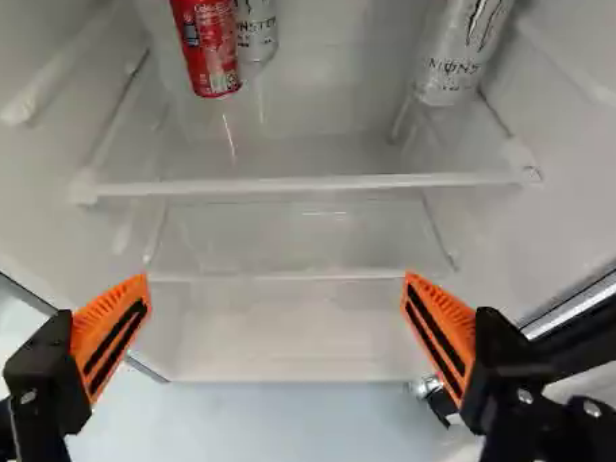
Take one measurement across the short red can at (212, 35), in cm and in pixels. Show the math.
Actual size ~ 5.5 cm
Edges: (179, 41), (237, 31)
Size in the image = sqrt((237 - 179)**2 + (41 - 31)**2) = 59 px
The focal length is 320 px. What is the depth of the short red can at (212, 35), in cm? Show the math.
Distance = focal length * actual size / size in the image = 320 * 5.5 / 59 = 29.8 cm
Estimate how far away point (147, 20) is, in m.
0.41
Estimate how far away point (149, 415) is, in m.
0.51
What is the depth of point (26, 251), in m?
0.23
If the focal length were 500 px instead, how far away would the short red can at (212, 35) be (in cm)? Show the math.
Distance = focal length * actual size / size in the image = 500 * 5.5 / 59 = 46.6 cm
